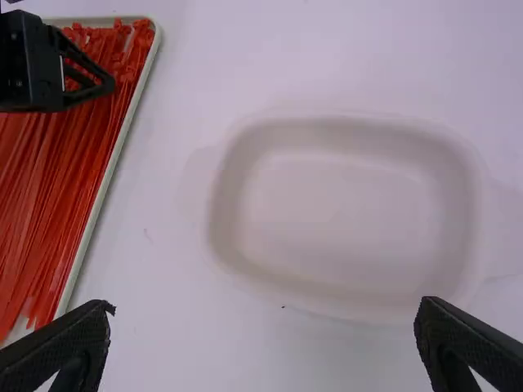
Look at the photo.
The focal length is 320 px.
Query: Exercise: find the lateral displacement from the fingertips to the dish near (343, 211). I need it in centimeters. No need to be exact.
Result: Compared with the fingertips, the dish near (343, 211) sits off to the side by 6 cm right.
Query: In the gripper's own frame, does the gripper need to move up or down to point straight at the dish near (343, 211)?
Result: In the gripper's own frame, the vertical direction toward the dish near (343, 211) is down.
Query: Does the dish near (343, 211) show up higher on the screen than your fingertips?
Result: Yes.
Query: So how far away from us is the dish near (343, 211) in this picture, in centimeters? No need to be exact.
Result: The estimated depth of the dish near (343, 211) from the camera is 26 cm.
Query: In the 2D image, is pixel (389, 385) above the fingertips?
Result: No.
